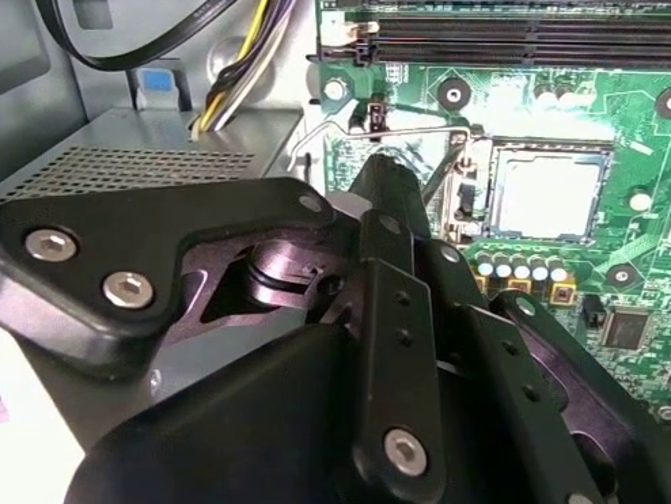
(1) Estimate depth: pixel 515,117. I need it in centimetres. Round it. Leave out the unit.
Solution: 19
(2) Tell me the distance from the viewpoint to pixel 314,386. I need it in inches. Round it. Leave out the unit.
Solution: 3
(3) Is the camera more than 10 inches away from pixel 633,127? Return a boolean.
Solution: False
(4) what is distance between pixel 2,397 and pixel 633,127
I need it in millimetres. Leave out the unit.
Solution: 200
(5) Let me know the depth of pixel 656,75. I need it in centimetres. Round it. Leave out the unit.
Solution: 18
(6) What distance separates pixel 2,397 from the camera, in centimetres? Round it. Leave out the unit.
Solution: 7
